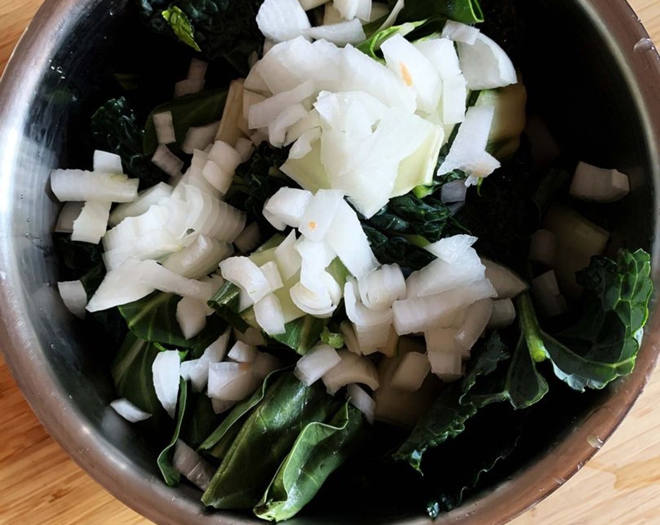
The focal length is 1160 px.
is the chopped white onion at (92, 186) thinner than 0.93 inches across
Yes or no? Answer: Yes
is the leafy green vegetable at (597, 324) thinner than 0.8 inches across
Yes or no? Answer: No
Compute the real length of the chopped white onion at (92, 186). Answer: 1.1 inches
What's the camera's distance to the chopped white onion at (92, 186)? Answer: 15.3 inches
Okay, and how long is the onion piece at (437, 306)? Answer: 1.3 inches
